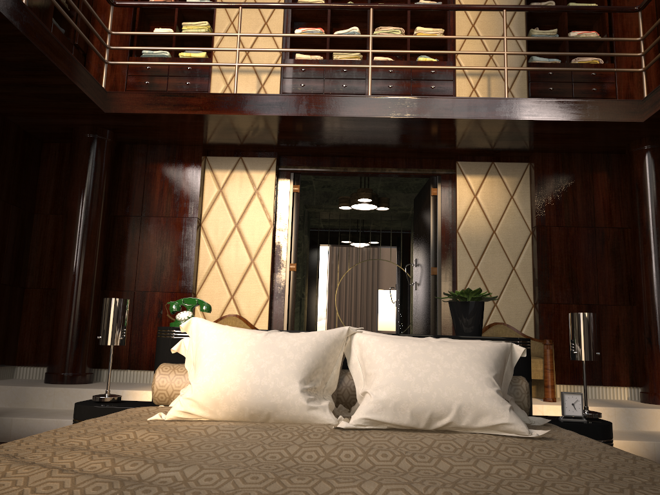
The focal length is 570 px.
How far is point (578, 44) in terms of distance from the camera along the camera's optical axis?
511cm

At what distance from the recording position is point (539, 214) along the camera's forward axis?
4533mm

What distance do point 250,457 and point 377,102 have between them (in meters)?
3.30

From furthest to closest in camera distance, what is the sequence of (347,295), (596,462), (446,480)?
(347,295), (596,462), (446,480)

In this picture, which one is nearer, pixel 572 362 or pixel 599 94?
pixel 572 362

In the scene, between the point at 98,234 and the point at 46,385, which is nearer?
the point at 46,385

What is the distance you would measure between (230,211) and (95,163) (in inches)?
42.7

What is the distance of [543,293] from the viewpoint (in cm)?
442

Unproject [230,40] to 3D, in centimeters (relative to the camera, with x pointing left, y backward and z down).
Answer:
(87, -497, -180)

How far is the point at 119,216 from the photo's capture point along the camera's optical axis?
4.65 m

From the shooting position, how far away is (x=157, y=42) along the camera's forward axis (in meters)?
5.32

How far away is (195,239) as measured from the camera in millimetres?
4582

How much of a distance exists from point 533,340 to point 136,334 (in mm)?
3035

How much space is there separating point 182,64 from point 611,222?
351 cm

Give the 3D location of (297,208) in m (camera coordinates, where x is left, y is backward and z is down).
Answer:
(0.28, -4.88, -0.33)

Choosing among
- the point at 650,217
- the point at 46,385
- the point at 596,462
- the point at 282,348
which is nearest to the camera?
the point at 596,462

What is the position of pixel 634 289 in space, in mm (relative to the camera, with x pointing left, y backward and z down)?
(-2350, -4411, 321)

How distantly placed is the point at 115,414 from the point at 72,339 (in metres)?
2.65

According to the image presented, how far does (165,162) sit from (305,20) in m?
1.93

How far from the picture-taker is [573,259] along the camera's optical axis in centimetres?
446

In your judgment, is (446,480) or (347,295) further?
(347,295)

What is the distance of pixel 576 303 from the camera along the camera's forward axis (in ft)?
14.4

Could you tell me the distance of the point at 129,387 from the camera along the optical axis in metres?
3.96
